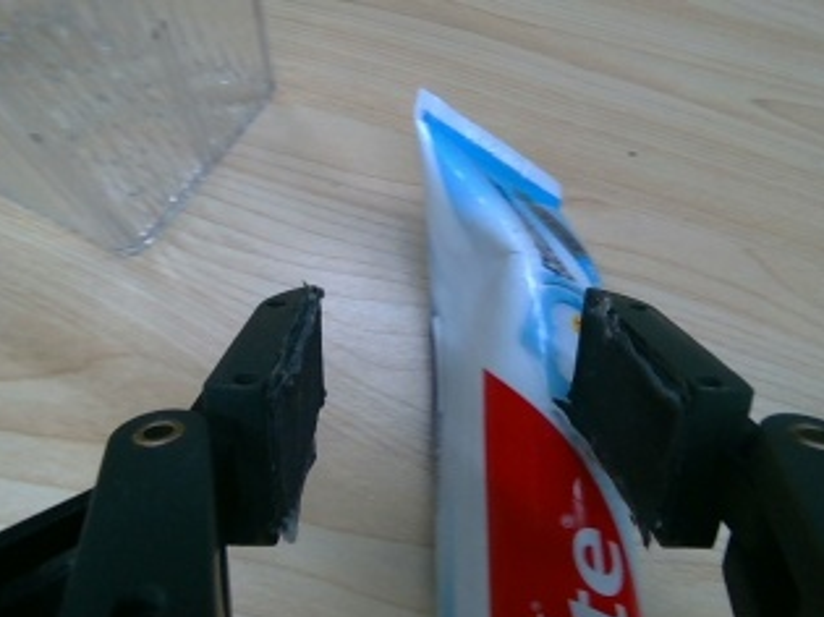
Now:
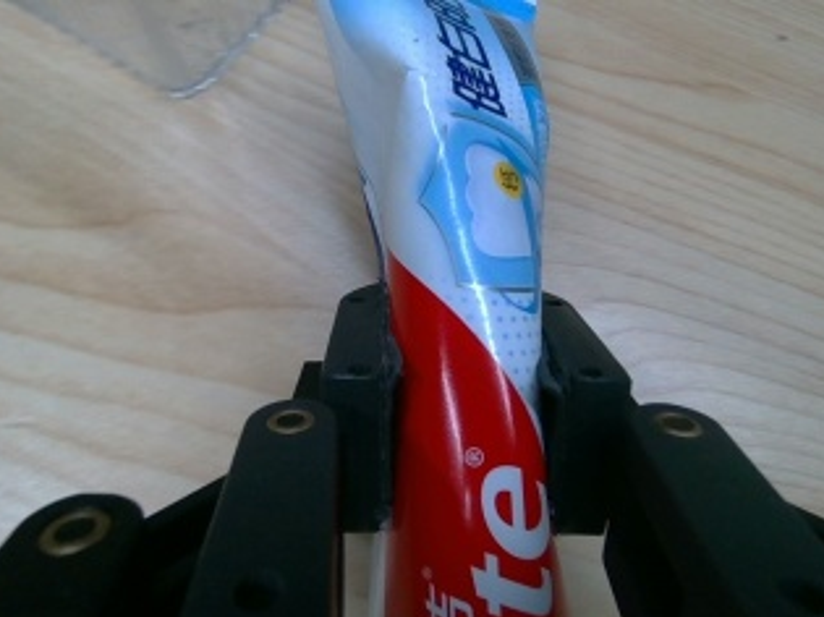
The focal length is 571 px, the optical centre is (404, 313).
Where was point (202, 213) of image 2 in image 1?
[149, 353]
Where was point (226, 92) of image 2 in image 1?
[166, 247]
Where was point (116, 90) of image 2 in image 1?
[73, 253]
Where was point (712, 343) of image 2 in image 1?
hidden
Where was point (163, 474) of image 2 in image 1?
hidden
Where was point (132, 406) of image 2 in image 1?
hidden
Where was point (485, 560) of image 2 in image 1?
moved
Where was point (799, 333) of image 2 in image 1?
hidden
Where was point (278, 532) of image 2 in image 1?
on the gripper
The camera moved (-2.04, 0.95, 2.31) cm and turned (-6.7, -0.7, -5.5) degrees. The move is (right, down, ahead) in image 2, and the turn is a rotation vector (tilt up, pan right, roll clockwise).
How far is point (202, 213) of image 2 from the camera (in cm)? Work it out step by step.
Match in image 1: (149, 353)
Lens distortion: small
Corrected for the turn = (149, 353) rotated by (6.7, 0.7, 5.5) degrees = (158, 262)
Disparity in y = 262 - 213 = 49 px
Pixels from centre = 262 - 313 = -51 px
Depth = (focal length * move down - pixels from centre * move ahead) / disparity = (571 * 0.95 - (-51) * 2.31) / 49 = (542.45 - (-117.81)) / 49 = 660.26 / 49 = 13.5 cm
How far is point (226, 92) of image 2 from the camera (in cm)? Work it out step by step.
Match in image 1: (166, 247)
Lens distortion: small
Corrected for the turn = (166, 247) rotated by (6.7, 0.7, 5.5) degrees = (180, 156)
Disparity in y = 156 - 92 = 64 px
Pixels from centre = 156 - 313 = -157 px
Depth = (focal length * move down - pixels from centre * move ahead) / disparity = (571 * 0.95 - (-157) * 2.31) / 64 = (542.45 - (-362.67)) / 64 = 905.12 / 64 = 14.1 cm
